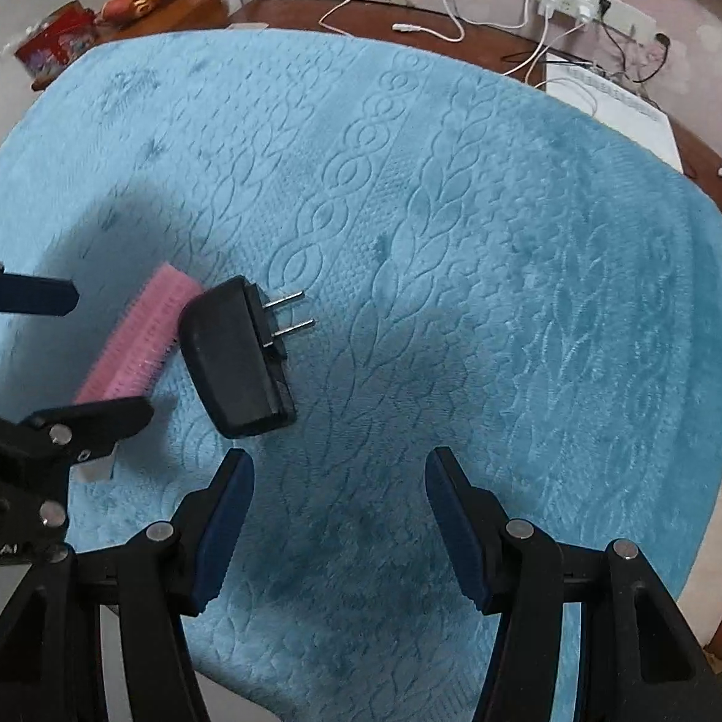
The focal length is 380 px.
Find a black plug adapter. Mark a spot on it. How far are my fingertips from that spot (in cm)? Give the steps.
Where the fingertips would meet: pixel (344, 462), depth ≈ 12.9 cm
Black plug adapter: pixel (237, 358), depth ≈ 13.0 cm
Ahead = object depth − fingertip depth = 13.0 − 12.9 = 0.1 cm
Right of the fingertips ≈ -3.8 cm
Down from the fingertips ≈ -3.6 cm
Total distance = √(ahead² + right² + down²) = √(0.1² + (-3.8)² + (-3.6)²) = 5.2 cm
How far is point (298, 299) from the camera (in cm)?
15.7
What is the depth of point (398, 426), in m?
0.143
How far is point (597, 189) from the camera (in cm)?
15.7
